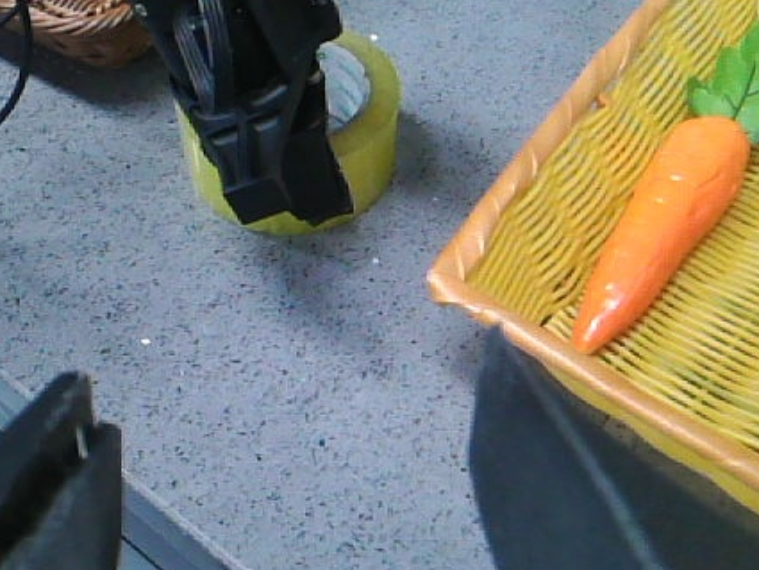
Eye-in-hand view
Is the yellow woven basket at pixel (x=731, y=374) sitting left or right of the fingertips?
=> right
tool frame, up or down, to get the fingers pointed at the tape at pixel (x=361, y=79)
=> down
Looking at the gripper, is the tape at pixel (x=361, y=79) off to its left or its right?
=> right
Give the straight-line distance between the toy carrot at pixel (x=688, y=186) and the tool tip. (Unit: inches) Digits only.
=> 12.8
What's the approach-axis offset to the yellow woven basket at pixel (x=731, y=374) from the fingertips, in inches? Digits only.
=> 8.5
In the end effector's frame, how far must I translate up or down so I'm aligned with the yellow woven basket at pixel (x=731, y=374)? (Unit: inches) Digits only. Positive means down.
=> 5.0
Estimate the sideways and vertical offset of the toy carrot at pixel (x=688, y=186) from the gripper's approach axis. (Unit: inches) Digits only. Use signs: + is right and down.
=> [7.0, 2.5]
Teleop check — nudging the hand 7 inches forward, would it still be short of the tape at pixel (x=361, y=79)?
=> yes
